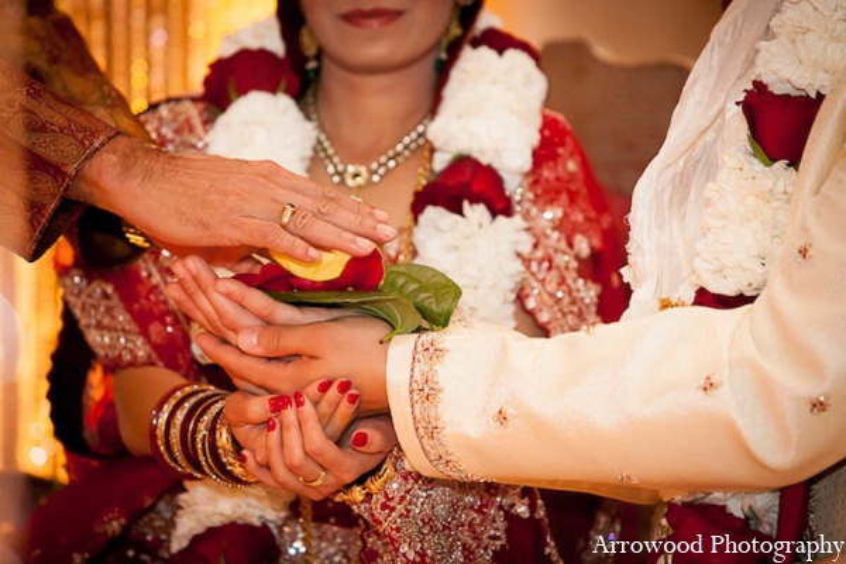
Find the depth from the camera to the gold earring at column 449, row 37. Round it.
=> Maybe 129 centimetres.
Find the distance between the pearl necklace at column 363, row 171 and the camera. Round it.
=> Somewhere near 127 centimetres.
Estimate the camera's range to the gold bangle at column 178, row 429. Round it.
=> 112 centimetres or so.
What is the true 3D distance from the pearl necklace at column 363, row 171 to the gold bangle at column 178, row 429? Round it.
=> I'd say 27 centimetres.
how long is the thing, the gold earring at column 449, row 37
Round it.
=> Around 5 centimetres, longest side.
